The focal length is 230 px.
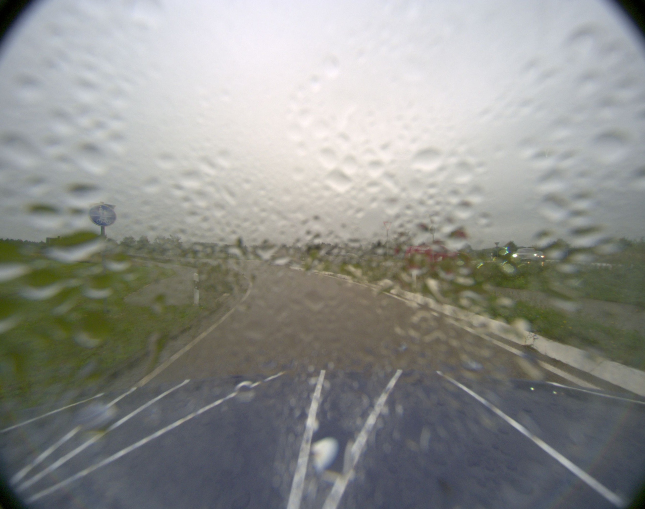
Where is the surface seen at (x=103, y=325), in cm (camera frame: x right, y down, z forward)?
(-562, 174, 579)

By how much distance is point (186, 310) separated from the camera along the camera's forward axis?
6859 mm

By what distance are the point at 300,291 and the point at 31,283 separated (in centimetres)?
1254

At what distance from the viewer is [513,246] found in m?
63.7

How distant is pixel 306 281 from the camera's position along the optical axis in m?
13.8

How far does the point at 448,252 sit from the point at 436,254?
2.94 ft

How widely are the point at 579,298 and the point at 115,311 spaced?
44.5 ft

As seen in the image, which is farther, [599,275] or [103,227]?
[599,275]

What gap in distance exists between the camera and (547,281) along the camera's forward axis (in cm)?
755

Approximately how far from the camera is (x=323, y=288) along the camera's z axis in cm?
1079

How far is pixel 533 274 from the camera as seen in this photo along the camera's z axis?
8.10 meters

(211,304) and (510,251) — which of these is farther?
(510,251)

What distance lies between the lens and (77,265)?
21.2m

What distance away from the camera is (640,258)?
15.3 metres

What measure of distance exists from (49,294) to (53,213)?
5.74 metres

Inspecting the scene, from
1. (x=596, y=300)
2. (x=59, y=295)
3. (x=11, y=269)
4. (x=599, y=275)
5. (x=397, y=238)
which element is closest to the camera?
(x=596, y=300)

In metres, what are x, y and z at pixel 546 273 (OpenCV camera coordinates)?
(7.70, 0.55, 7.82)

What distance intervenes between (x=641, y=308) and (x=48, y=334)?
42.8 ft

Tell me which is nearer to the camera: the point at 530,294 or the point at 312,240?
the point at 530,294

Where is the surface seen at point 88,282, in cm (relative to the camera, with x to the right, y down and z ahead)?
(-1270, 139, 1220)

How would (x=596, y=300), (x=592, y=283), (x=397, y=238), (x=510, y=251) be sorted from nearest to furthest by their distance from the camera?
(x=596, y=300)
(x=592, y=283)
(x=397, y=238)
(x=510, y=251)

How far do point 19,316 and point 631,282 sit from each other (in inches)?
639

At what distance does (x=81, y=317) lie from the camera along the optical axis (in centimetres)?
654
